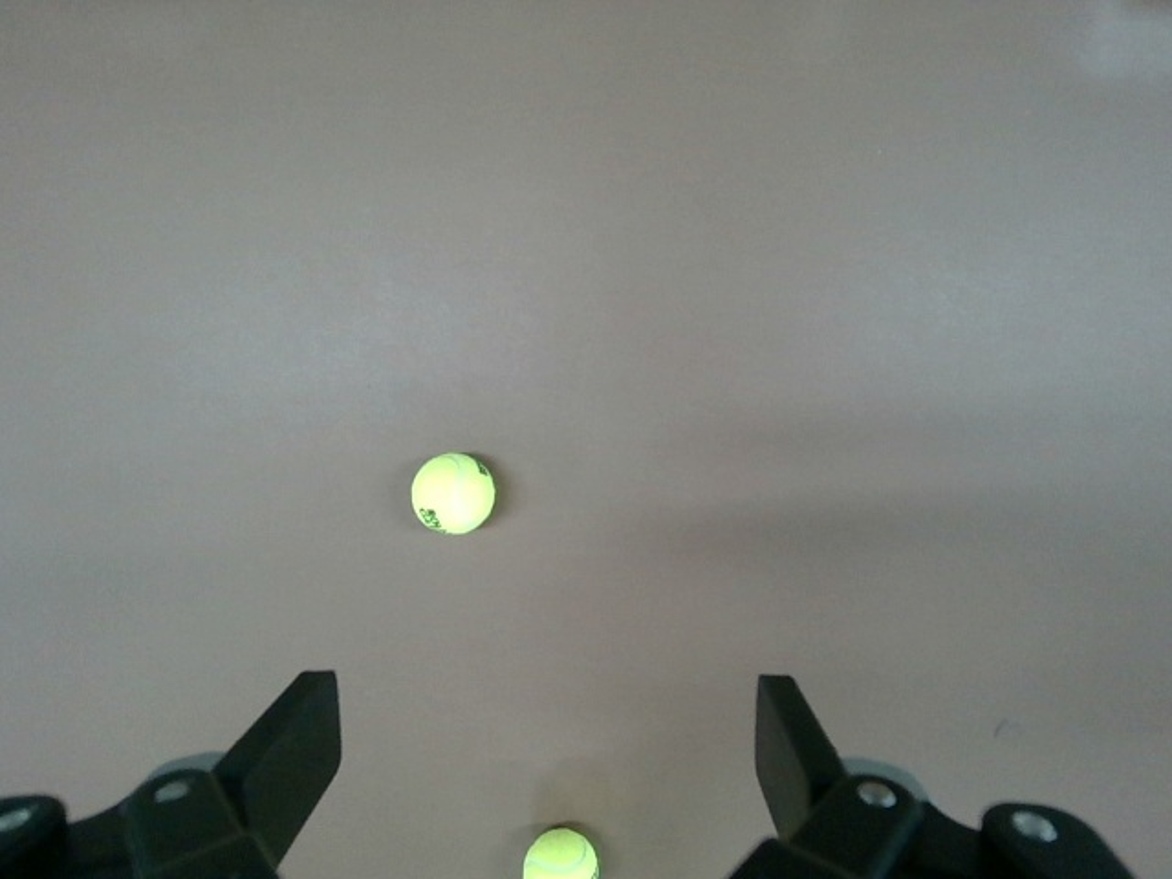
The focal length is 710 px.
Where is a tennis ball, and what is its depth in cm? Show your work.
Position in the image: (453, 493)
Edges: (412, 493), (495, 493)
Apparent size = 495 − 412 = 83 px
Real size ≈ 6.8 cm
Distance from the camera = focal length × real size ÷ apparent size = 710 × 6.8 ÷ 83 = 58.2 cm
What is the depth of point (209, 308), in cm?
61.5
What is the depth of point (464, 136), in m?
0.600
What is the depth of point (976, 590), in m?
0.641
